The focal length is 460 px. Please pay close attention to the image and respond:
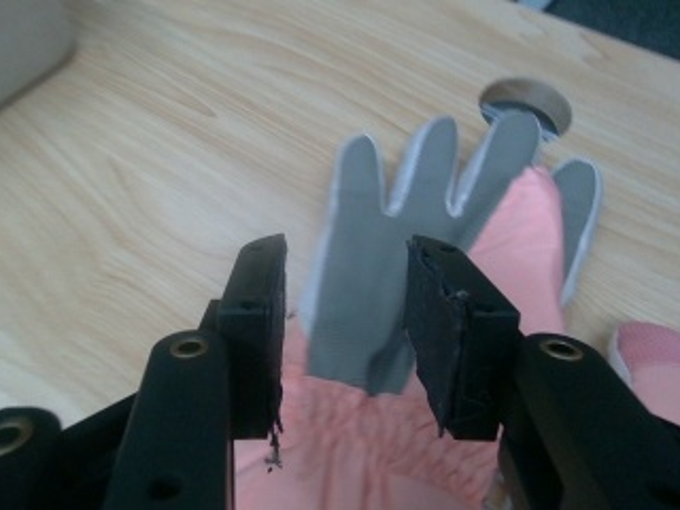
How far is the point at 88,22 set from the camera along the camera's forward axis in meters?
0.291

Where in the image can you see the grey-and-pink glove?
(402, 277)

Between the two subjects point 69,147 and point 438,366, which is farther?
point 69,147

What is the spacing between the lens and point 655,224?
231 mm

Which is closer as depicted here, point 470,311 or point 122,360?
point 470,311

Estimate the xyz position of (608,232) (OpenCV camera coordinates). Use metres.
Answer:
(0.126, -0.010, 0.228)

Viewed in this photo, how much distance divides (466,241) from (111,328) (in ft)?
0.512

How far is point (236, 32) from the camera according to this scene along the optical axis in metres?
0.290

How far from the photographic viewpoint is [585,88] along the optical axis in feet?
0.897

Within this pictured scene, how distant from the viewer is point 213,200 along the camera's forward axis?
0.229 m

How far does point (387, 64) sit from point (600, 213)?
142 mm

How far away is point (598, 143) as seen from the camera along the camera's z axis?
25.5cm

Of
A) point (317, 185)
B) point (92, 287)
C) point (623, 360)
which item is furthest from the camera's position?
point (317, 185)

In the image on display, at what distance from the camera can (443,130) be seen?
0.725ft

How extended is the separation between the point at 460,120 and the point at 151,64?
0.613ft

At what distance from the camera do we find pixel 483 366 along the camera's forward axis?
0.079 meters

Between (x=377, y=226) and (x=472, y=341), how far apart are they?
115 millimetres

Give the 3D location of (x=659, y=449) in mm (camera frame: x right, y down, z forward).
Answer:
(36, 22, 55)
